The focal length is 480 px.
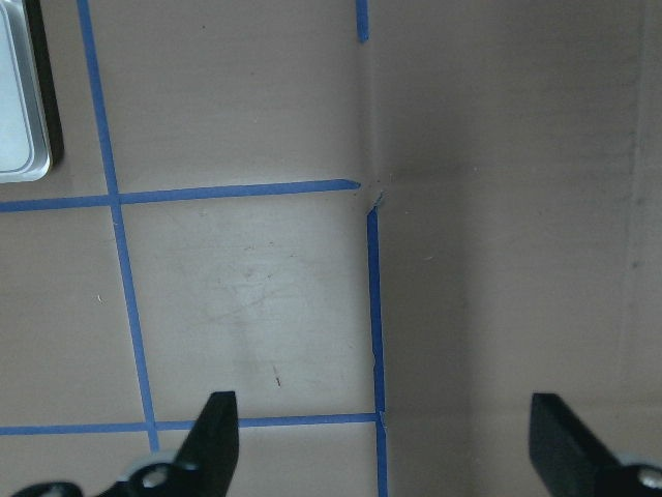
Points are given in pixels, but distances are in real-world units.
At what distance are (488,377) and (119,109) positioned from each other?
0.432 m

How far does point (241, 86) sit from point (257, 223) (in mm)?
122

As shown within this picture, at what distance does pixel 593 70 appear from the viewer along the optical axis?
1.372 ft

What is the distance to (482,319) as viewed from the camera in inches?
18.38

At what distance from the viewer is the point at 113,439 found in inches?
19.68

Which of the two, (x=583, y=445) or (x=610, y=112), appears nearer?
(x=583, y=445)

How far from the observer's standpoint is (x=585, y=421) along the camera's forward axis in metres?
0.488

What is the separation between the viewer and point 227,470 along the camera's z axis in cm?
13.5

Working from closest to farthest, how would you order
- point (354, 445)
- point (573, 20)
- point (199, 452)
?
point (199, 452) < point (573, 20) < point (354, 445)

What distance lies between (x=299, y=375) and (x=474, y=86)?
318 mm

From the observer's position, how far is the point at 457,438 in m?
0.494

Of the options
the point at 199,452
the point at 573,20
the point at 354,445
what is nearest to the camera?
the point at 199,452

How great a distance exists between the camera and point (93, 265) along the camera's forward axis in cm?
46.0

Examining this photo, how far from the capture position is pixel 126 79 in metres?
0.423

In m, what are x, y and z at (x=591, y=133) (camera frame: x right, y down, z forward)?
(0.230, -0.105, 0.429)

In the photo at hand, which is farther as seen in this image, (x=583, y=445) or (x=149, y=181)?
(x=149, y=181)

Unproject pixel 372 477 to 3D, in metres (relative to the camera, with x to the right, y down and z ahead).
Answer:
(0.041, 0.239, 0.505)

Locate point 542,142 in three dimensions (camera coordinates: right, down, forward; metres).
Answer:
(0.188, -0.097, 0.431)

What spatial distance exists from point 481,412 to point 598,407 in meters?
0.118

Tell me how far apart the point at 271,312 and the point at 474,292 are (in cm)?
19.7

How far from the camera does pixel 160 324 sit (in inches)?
18.59

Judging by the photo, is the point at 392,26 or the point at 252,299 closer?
the point at 392,26

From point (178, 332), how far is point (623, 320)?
1.426ft
